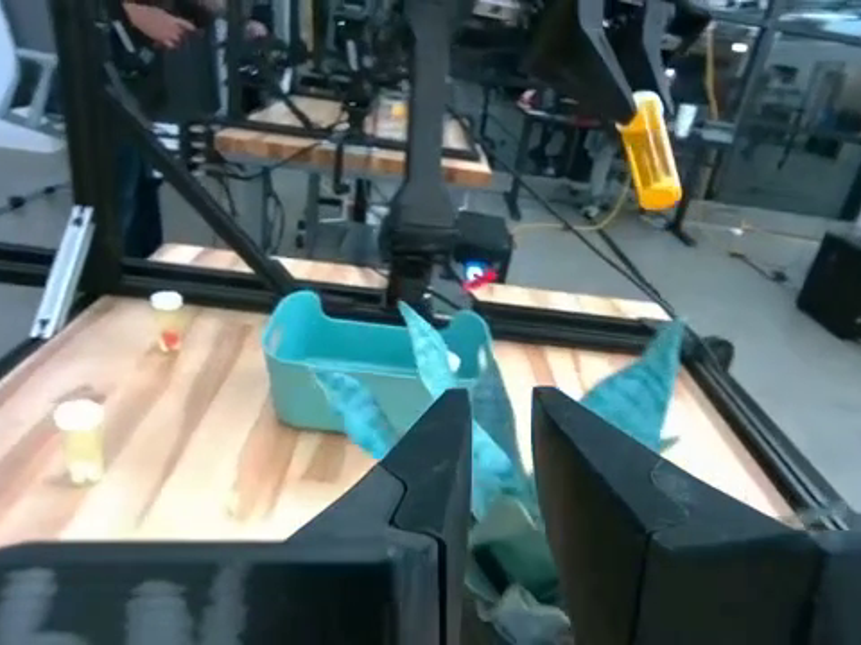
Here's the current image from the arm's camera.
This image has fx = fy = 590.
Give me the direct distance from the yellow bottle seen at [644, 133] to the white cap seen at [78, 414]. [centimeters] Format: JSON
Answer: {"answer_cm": 41.8}
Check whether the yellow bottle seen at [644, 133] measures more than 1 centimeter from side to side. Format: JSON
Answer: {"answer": true}
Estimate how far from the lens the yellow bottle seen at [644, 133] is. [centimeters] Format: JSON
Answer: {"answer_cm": 32.3}
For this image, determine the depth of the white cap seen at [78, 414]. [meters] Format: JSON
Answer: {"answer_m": 0.413}
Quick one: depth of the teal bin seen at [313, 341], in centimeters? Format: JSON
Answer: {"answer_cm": 60.6}
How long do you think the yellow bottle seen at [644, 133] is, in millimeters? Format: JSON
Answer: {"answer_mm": 68}
